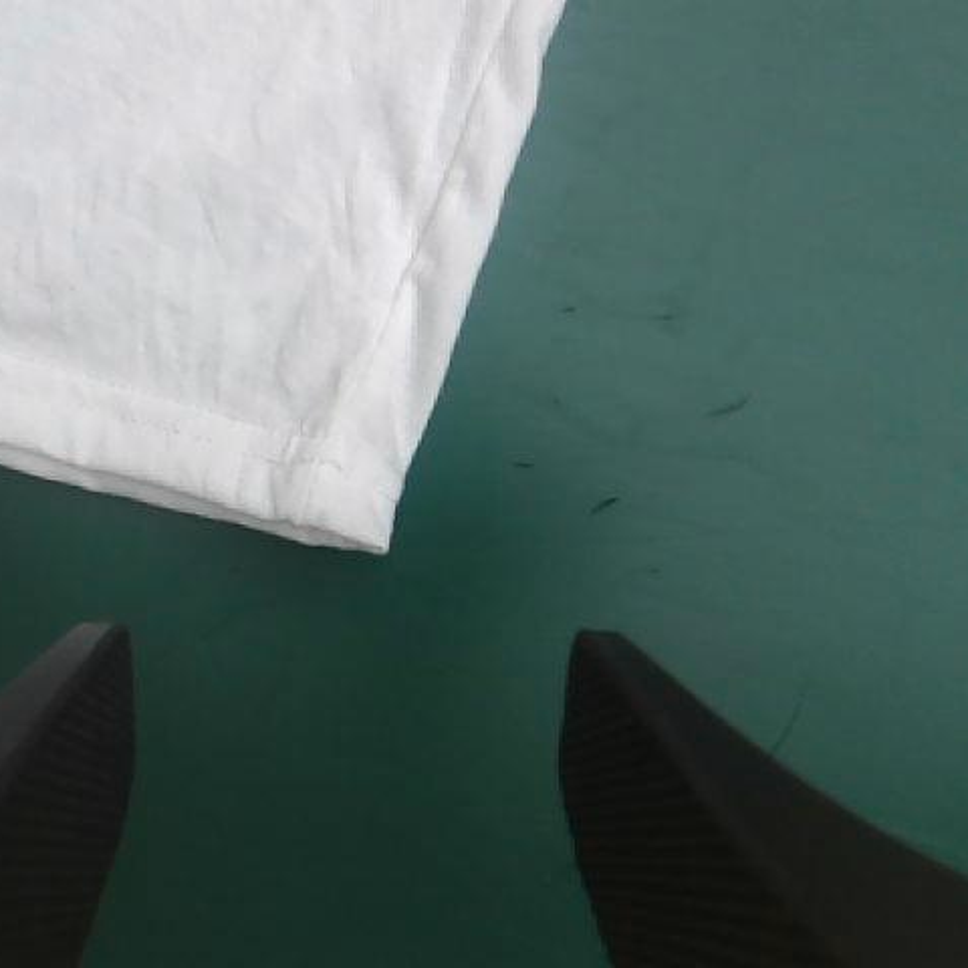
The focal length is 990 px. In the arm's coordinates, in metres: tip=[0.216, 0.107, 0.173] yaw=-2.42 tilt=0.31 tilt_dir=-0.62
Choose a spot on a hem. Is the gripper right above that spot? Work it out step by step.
Hem: at (347, 529)
Going straight down, the gripper lands at: (376, 563)
Offset right in the image ≈ -0.005 m
Offset up in the image ≈ 0.010 m
Image right, in the arm's axes = (cos(yaw), sin(yaw)) = (cos(-2.42), sin(-2.42)) = (-0.751, -0.661)
Image up, in the arm's axes = (-sin(yaw), cos(yaw)) = (0.661, -0.751)
Move = offset right × image right + offset up × image up = -0.005 × (-0.751, -0.661) + 0.010 × (0.661, -0.751) = (0.010, -0.004) m
New position = tip + move = (0.216, 0.107) + (0.010, -0.004) = (0.226, 0.103) m
Length of the move = √(0.010² + (-0.004)²) = 0.011 m
Lined up (within 0.02 m)? 0.011 < 0.02, so yes
